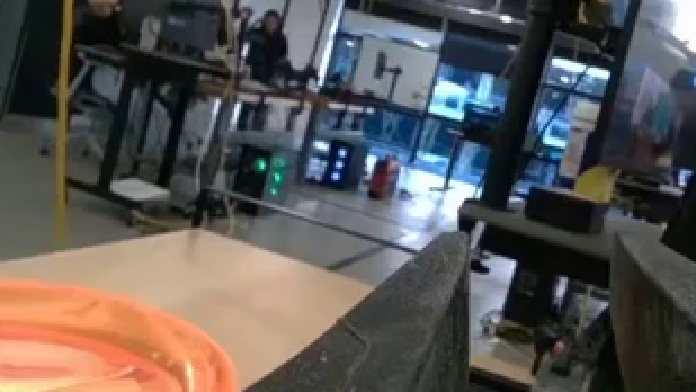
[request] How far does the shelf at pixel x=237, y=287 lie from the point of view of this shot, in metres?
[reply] 0.480 m
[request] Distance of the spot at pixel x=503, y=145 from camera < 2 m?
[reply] yes
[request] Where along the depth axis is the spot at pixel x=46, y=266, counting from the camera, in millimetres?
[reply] 443 mm
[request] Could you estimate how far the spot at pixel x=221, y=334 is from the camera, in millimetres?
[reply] 398 mm
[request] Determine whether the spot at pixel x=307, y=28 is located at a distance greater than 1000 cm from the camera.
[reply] no
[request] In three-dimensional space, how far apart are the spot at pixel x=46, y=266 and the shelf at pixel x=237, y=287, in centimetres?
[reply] 10.7 cm
